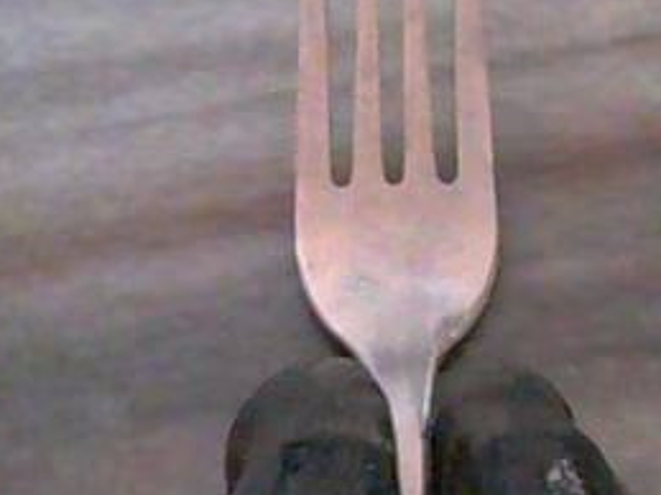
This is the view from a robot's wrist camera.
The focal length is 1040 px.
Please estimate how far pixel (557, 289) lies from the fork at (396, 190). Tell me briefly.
~2.2 cm

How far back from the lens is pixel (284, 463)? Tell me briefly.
Roughly 8.4 cm from the viewpoint.

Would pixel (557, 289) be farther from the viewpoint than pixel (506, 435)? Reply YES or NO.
YES.

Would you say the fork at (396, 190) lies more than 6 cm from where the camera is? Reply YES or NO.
YES.

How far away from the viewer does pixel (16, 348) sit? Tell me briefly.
Roughly 10.6 cm.

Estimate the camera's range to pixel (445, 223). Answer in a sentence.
It's roughly 11.5 cm from the lens.

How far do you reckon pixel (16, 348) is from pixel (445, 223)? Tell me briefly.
~4.8 cm

